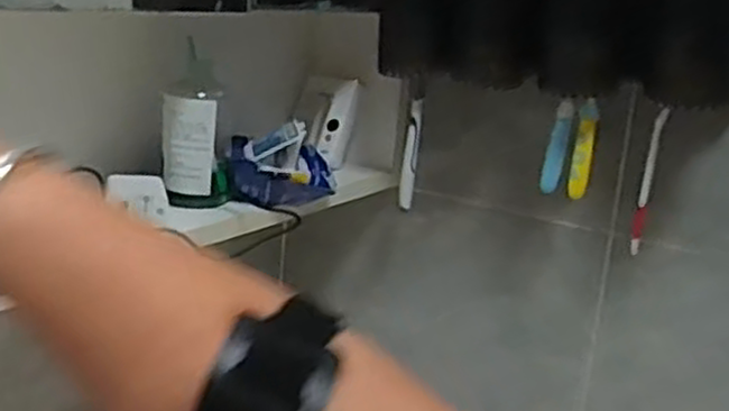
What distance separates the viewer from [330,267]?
3.263ft

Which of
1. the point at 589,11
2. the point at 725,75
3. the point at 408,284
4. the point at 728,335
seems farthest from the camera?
the point at 408,284

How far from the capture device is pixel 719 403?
816 mm

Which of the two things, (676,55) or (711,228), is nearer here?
(676,55)

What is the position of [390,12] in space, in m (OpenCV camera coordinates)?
(0.024, -0.181, 0.804)

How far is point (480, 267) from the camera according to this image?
2.968 feet

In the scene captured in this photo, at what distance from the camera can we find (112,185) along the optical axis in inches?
25.73

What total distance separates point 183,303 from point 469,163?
65.3 cm

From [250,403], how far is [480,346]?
27.04 inches

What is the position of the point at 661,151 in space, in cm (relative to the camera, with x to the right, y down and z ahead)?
(24.2, -4.5, 73.0)

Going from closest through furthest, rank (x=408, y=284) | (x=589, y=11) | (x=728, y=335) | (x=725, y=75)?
(x=725, y=75) → (x=589, y=11) → (x=728, y=335) → (x=408, y=284)

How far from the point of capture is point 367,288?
0.976 metres

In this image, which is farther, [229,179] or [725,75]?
[229,179]

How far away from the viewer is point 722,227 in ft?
2.495

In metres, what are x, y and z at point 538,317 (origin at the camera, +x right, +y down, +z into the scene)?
(0.173, 0.112, 0.883)

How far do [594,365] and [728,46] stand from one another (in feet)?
1.121

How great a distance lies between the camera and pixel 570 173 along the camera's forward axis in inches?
30.36

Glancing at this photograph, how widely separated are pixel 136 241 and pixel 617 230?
62.8 centimetres

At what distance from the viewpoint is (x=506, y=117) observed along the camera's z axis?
2.815ft

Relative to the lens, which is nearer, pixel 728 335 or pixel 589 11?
pixel 589 11

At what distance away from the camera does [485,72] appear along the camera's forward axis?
77.6 cm

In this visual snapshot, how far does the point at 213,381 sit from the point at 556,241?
2.131 feet

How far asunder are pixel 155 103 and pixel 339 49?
0.284 m
